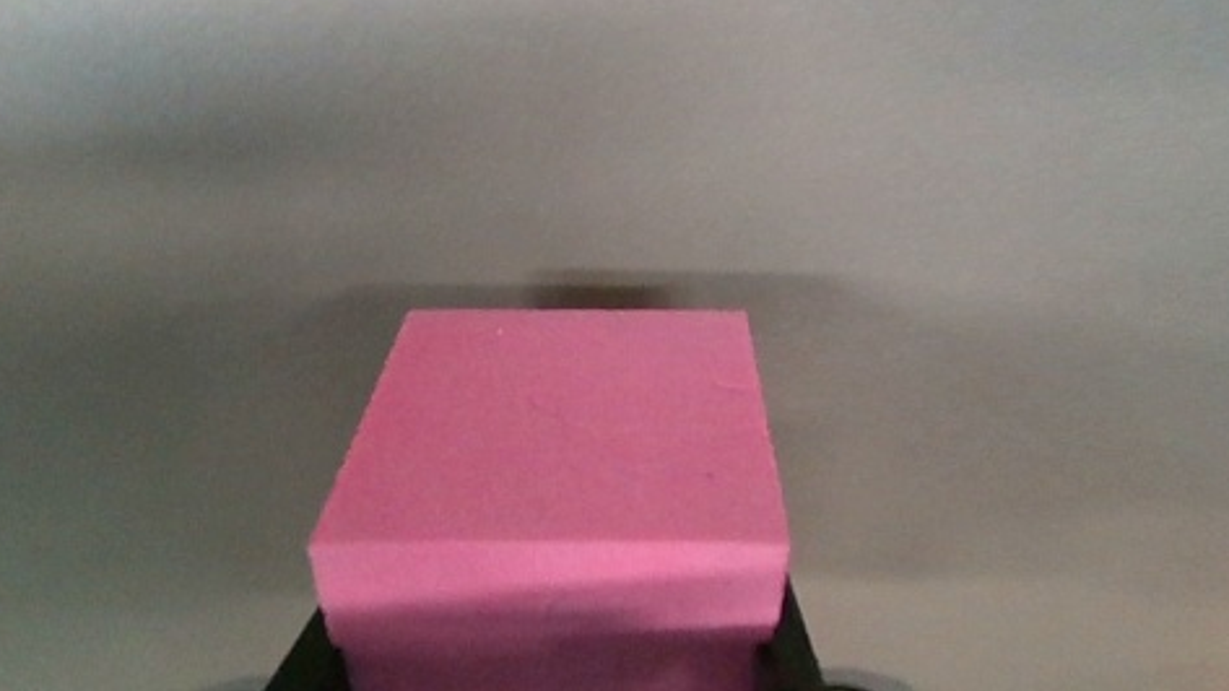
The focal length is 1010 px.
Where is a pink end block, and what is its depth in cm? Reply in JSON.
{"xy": [552, 536], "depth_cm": 12.5}
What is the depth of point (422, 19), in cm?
18.8
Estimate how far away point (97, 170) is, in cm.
20.3
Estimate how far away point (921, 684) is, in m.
0.234
